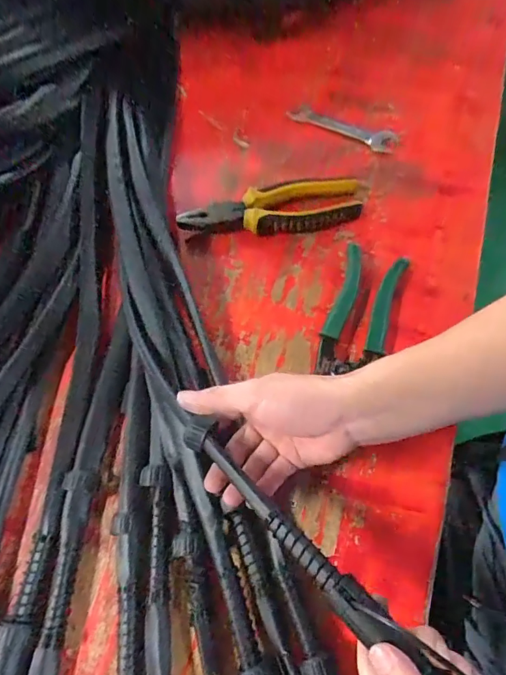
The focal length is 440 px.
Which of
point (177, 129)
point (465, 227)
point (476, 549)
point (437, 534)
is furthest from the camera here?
point (177, 129)

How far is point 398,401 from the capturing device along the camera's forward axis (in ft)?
1.05

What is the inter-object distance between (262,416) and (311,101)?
44.1 centimetres

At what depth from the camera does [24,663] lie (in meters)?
0.35

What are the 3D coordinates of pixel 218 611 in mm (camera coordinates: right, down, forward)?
(-28, 239, 345)

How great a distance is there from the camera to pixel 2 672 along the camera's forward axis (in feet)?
1.12

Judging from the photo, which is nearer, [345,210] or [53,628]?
[53,628]

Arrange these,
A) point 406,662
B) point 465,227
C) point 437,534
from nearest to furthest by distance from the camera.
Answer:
point 406,662 → point 437,534 → point 465,227

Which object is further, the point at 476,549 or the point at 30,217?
the point at 30,217

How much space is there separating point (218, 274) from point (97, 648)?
383 mm

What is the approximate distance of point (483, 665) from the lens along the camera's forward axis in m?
0.34

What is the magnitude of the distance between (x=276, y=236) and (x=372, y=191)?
0.404ft

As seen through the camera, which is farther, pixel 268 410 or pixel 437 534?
pixel 437 534

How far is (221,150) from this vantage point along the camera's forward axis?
0.60 m

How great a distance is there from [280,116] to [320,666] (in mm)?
598

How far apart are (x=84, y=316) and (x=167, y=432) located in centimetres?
15.3

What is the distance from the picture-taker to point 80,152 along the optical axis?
559 millimetres

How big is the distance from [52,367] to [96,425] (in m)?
0.07

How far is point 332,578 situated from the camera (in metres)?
0.28

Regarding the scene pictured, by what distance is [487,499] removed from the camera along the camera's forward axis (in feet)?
1.38

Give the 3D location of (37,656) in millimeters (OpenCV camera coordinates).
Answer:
(-180, 273, 350)

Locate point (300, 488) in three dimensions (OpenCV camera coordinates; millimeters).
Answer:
(49, 150, 398)

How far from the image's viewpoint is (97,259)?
1.644 ft
